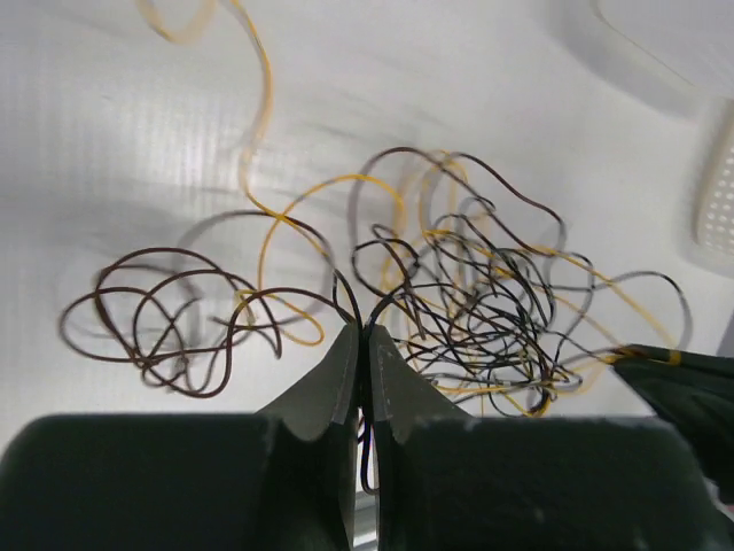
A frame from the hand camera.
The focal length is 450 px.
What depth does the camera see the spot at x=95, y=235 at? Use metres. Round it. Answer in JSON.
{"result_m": 0.18}
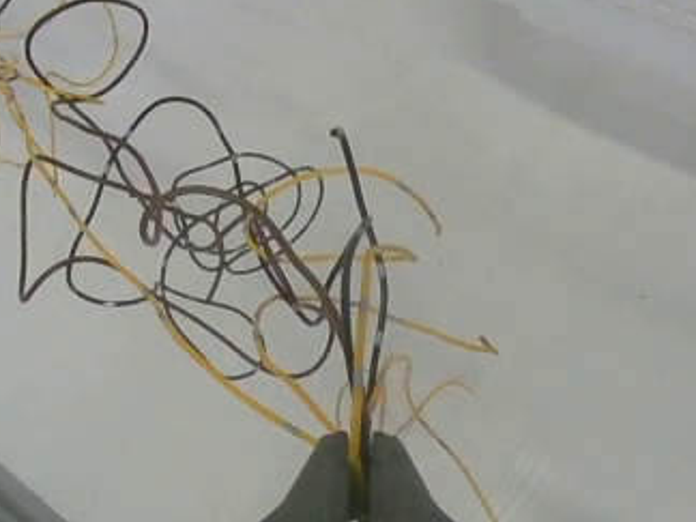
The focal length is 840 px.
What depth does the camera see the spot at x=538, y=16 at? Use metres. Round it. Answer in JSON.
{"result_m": 0.34}
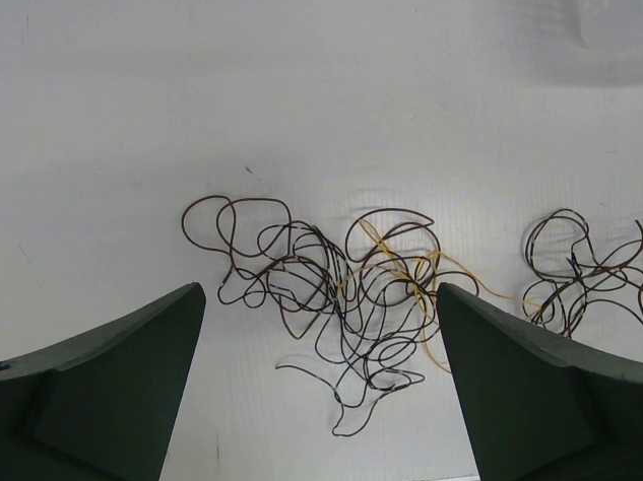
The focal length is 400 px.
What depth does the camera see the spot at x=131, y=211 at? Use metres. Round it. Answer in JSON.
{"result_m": 0.31}
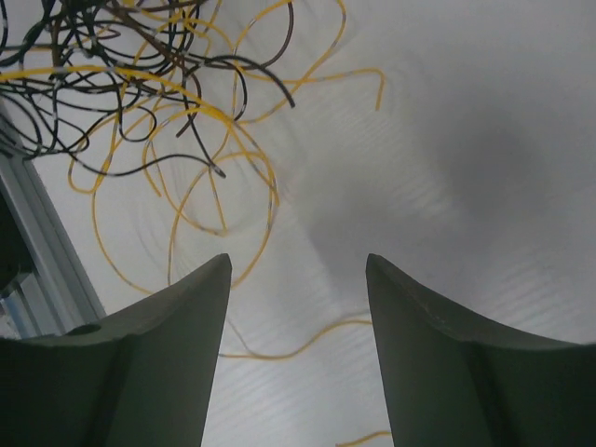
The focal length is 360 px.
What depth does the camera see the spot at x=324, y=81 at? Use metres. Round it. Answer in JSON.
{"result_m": 0.18}
